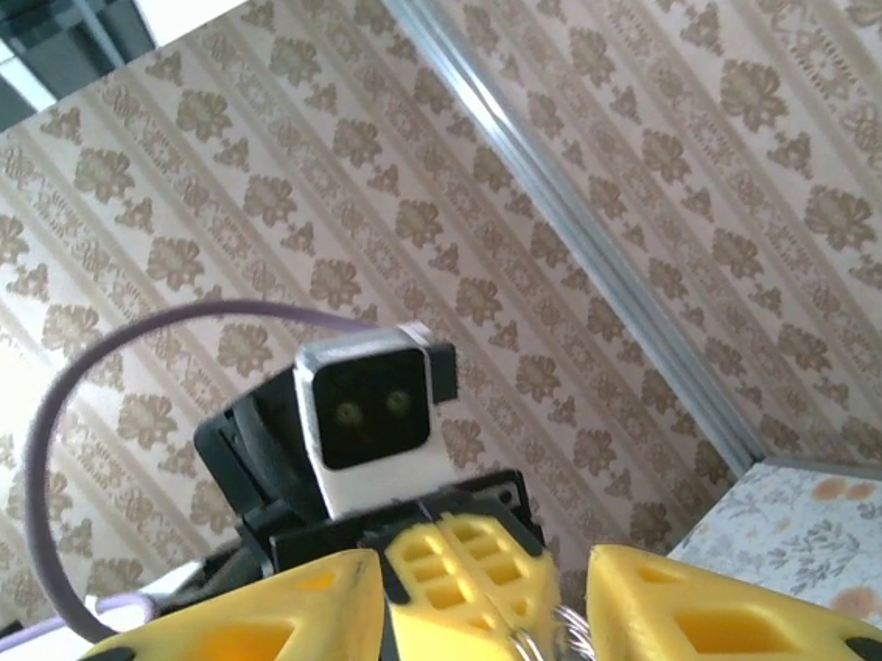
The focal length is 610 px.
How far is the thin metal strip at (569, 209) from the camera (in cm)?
83.3
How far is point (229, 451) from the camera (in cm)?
29.1
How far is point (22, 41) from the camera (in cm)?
247.3
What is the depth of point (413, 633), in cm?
16.0
